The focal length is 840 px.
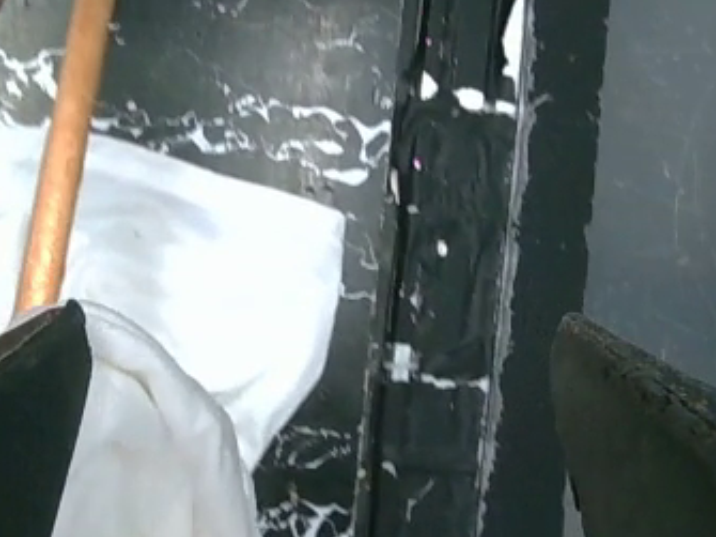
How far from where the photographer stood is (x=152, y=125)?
1.445ft

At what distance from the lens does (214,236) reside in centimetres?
43.9

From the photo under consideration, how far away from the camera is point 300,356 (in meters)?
0.447

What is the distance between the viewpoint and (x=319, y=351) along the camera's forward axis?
45.2 cm

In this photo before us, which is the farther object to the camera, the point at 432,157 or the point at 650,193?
the point at 650,193

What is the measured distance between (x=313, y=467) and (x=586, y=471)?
0.354m

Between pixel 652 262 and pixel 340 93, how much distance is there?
22.5 cm

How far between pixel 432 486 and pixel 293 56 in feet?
0.847

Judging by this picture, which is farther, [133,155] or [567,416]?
[133,155]

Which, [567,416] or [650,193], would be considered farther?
[650,193]

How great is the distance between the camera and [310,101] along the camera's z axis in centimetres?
46.6

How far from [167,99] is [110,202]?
0.064 m

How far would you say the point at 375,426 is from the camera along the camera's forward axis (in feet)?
1.587

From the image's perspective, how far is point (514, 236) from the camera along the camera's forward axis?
0.502 meters

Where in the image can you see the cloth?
(180, 413)

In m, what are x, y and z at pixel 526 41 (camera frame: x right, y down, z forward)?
(0.101, -0.137, 0.503)

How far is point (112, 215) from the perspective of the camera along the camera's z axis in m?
0.427

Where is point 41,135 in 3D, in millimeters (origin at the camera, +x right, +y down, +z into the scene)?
(-153, -64, 396)
